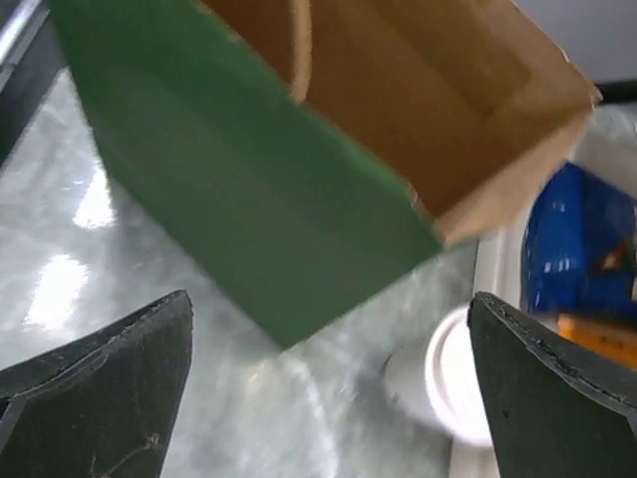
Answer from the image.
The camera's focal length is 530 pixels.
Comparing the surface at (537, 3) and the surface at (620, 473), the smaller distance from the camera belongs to the surface at (620, 473).
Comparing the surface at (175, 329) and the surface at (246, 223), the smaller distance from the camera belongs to the surface at (175, 329).
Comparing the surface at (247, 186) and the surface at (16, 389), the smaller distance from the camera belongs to the surface at (16, 389).
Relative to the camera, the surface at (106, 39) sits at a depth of 23.5 cm.
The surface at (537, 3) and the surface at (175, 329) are 56.2 cm apart.
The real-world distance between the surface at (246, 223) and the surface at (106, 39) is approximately 10.8 cm.
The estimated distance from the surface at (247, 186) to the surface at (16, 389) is 17.2 cm.
